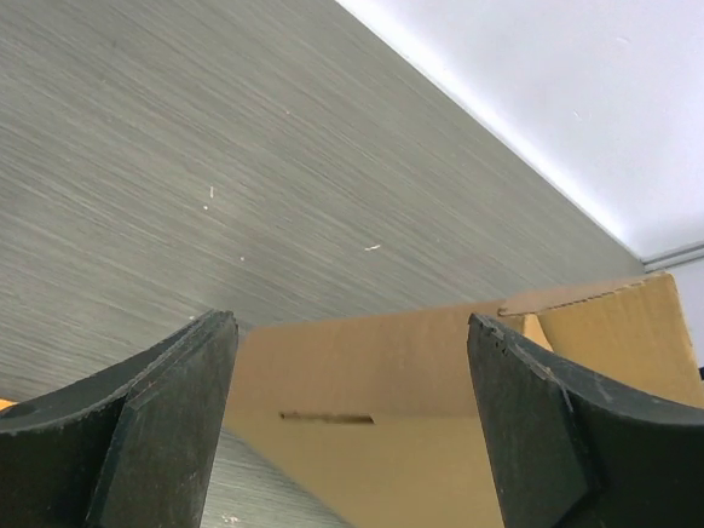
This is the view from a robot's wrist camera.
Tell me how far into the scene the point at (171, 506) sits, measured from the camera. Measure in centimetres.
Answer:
approx. 10 centimetres
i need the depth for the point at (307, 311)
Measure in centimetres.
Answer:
approx. 45 centimetres
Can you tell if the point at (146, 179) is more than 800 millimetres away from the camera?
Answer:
no
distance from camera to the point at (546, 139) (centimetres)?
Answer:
approx. 82 centimetres
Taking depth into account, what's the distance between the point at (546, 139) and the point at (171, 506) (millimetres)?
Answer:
approx. 853 millimetres
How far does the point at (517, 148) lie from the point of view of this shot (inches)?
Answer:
approx. 32 inches
